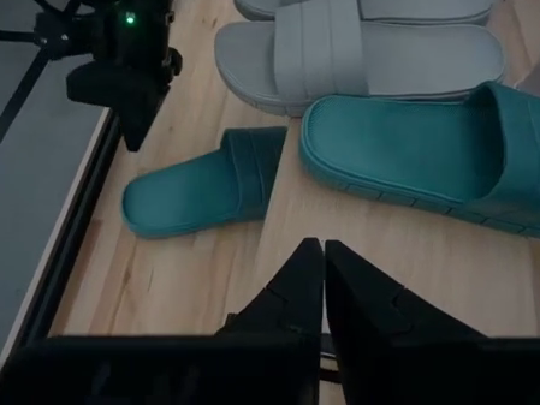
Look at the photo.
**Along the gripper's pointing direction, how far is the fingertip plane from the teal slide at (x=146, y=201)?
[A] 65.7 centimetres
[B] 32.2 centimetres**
[B] 32.2 centimetres

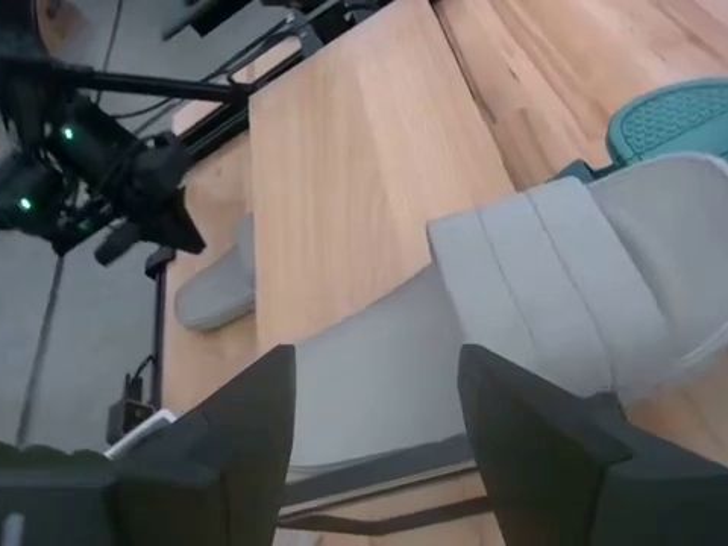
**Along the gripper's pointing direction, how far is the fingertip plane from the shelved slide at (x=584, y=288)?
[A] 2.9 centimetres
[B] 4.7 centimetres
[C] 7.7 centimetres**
[C] 7.7 centimetres

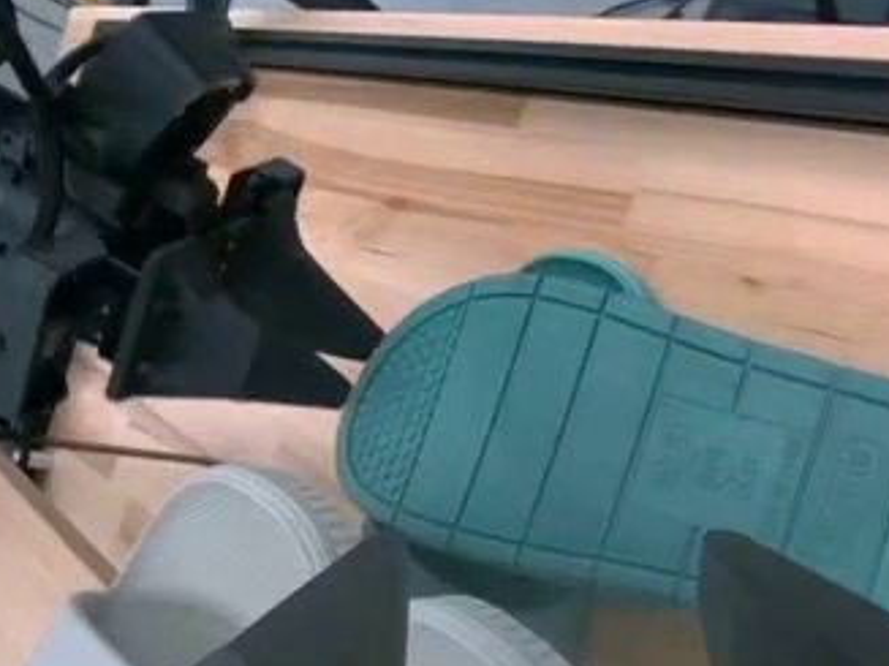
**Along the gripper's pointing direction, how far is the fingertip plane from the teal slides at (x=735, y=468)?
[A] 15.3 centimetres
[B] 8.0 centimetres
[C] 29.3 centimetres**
[A] 15.3 centimetres

